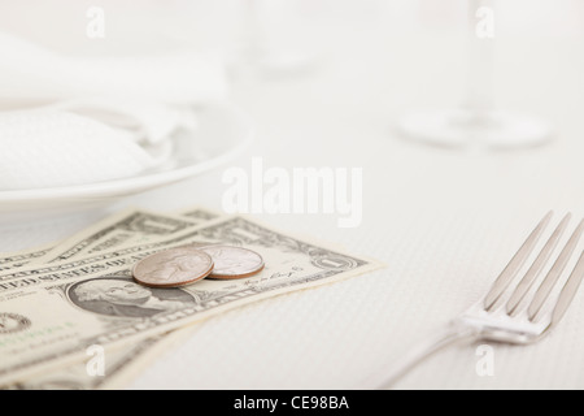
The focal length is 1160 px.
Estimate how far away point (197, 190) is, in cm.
45.4
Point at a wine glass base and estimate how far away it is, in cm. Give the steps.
Position in the image: (475, 129)
Edge pixels: (400, 126), (552, 133)
Size in the image = √((552 - 400)² + (133 - 126)²) = 152 px
Real size ≈ 7.2 cm
Depth = focal length · real size / size in the image = 1160 · 7.2 / 152 = 54.9 cm
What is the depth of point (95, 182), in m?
0.393
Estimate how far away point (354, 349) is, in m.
0.319
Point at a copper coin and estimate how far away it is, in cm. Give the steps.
Position in the image: (173, 268)
Edge pixels: (133, 273), (212, 263)
Size in the image = √((212 - 133)² + (273 - 263)²) = 80 px
Real size ≈ 2.4 cm
Depth = focal length · real size / size in the image = 1160 · 2.4 / 80 = 34.8 cm
